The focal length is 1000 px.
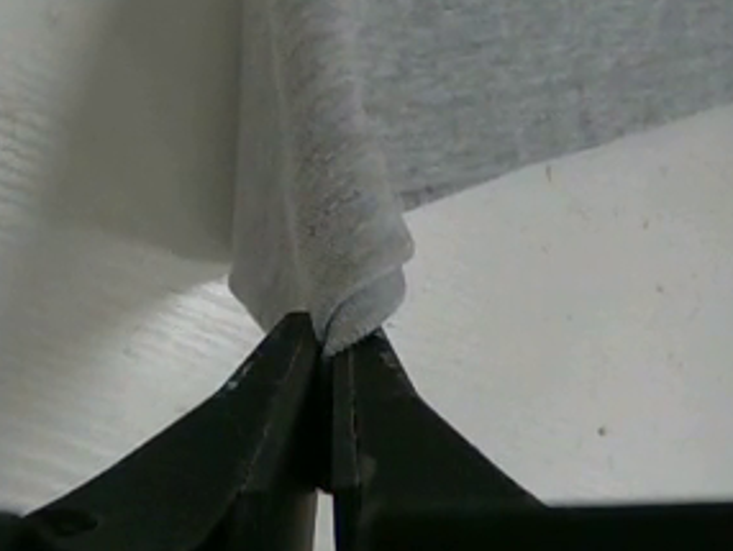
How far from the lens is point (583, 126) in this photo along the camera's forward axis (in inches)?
10.78

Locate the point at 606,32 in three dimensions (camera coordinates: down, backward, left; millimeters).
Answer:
(-68, -275, -67)

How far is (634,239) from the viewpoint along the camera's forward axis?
11.46 inches

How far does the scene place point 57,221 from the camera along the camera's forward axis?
184 millimetres

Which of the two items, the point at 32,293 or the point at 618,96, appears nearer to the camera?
the point at 32,293

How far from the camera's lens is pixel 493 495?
80 millimetres

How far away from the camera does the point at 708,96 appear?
12.37 inches

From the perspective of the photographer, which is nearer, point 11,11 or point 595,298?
point 11,11

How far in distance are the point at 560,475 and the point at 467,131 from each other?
9.5 cm

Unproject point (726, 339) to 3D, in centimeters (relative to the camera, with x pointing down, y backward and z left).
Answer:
(2.0, -31.9, -11.4)

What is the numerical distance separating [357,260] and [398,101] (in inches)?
3.04

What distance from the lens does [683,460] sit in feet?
0.990

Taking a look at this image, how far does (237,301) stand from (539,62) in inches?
4.23

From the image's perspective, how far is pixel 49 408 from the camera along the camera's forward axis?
0.598 feet

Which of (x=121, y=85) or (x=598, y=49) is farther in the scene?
(x=598, y=49)

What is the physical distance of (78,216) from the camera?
0.611 ft

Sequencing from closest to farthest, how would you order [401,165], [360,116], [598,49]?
[360,116] → [401,165] → [598,49]

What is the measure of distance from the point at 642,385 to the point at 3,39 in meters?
0.199

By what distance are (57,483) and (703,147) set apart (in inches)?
8.80

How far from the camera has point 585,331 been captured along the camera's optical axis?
0.906 ft

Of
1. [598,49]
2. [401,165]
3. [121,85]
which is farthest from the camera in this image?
[598,49]

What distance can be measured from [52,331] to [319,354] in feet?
0.259

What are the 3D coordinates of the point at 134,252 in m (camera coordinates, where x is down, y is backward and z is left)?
(-0.005, -0.193, 0.045)
